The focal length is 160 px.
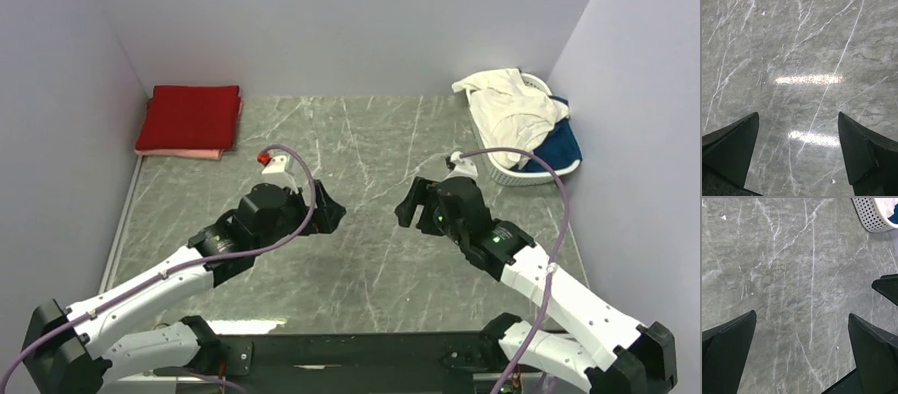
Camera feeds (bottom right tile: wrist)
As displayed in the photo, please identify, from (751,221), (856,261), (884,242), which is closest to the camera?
(751,221)

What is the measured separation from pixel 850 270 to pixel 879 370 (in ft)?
1.372

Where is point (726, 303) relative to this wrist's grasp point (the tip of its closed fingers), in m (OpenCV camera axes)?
(-0.134, -0.006, 0.146)

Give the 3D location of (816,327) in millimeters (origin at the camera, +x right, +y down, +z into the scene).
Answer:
(39, 74, 377)

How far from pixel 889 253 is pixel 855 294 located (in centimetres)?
27.8

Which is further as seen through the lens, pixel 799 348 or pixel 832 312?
pixel 832 312

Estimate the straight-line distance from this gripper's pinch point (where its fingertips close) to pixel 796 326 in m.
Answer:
0.209

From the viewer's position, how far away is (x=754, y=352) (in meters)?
0.303

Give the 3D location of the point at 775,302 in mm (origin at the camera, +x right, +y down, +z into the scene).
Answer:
(-51, 13, 340)

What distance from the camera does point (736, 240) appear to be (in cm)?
32.3

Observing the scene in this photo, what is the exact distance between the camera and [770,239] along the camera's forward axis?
1.178 ft

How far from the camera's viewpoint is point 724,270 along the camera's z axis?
0.302 m

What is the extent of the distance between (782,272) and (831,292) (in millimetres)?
142

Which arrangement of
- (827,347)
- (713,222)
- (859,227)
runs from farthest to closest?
(859,227) → (827,347) → (713,222)

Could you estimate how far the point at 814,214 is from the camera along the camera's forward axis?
1.431ft

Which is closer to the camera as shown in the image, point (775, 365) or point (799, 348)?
point (775, 365)

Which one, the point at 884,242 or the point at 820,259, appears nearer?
the point at 820,259

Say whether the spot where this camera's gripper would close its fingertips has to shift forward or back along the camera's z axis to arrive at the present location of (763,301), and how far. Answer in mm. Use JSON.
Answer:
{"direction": "forward", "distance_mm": 178}

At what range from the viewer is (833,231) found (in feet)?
1.517

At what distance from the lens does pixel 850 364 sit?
0.407 metres

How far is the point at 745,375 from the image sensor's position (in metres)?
0.289

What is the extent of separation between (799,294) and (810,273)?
2.55 inches

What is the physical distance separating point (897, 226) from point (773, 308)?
17.93 inches

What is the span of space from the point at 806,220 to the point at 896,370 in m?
0.423

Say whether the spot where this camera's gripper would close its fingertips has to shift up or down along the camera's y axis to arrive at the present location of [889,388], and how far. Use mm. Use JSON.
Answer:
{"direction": "down", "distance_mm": 25}

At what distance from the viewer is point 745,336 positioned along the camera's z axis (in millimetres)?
126

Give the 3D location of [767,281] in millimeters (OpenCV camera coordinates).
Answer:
(-67, -30, 340)
